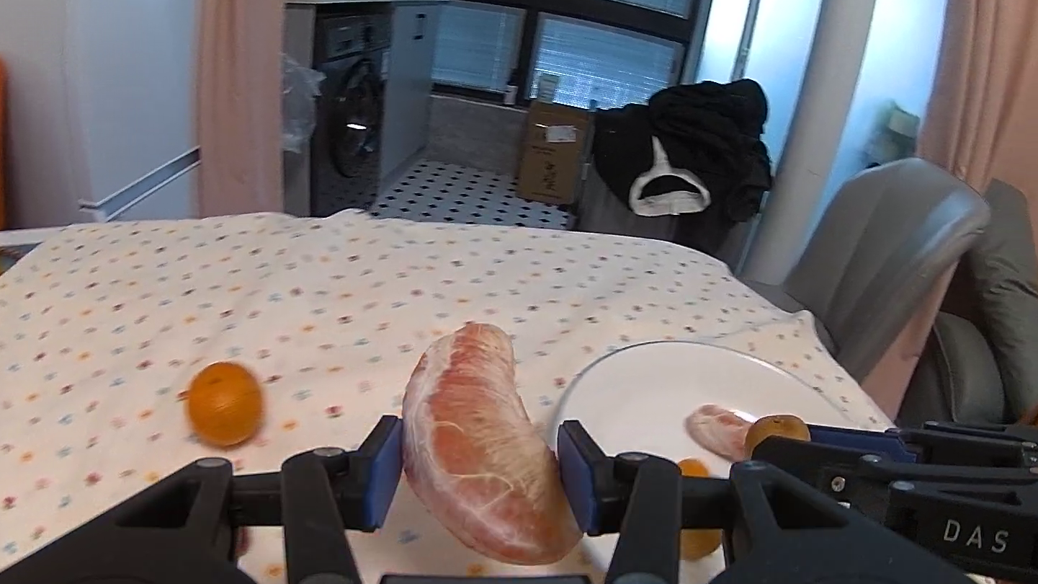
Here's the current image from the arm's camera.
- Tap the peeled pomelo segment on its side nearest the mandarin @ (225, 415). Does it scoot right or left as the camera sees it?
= right
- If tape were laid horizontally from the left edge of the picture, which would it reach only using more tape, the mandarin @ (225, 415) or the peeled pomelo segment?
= the peeled pomelo segment
